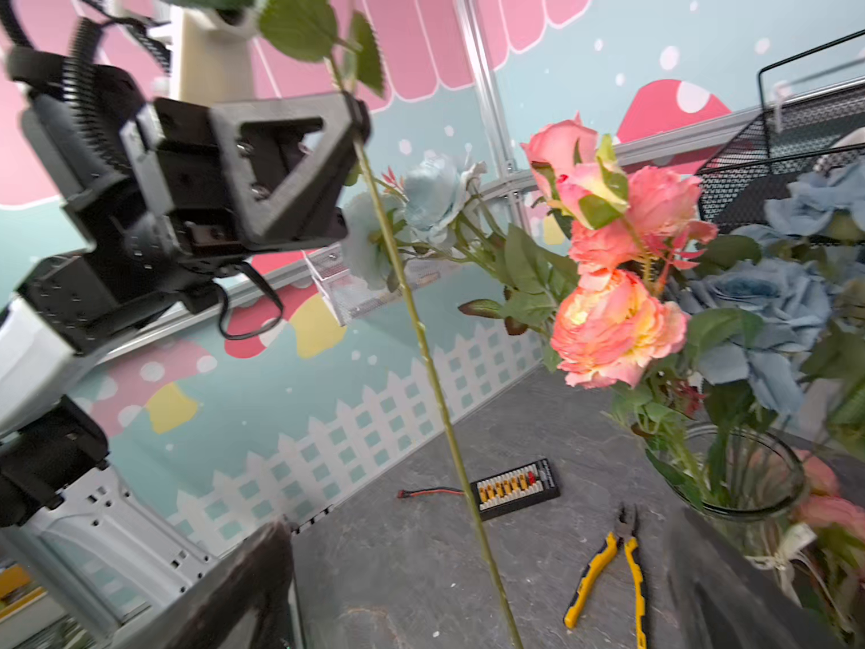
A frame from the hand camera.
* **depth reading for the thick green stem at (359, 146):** 7.3 in
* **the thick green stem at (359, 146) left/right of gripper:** left
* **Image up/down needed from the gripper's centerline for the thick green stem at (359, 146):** up
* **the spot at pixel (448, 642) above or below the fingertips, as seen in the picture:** below
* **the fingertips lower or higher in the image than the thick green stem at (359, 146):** lower
